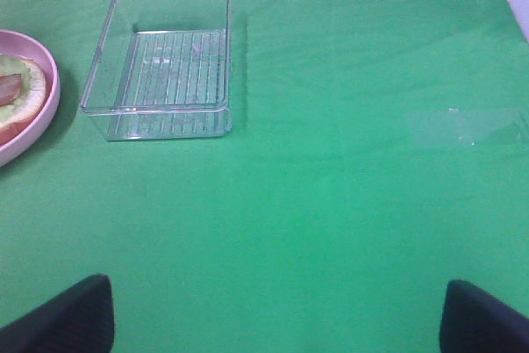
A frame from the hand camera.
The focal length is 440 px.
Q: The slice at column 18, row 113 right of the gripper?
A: no
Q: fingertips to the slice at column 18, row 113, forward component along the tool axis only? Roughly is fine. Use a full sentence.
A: Along where the gripper points, the separation between its tips and the slice at column 18, row 113 is 33 cm.
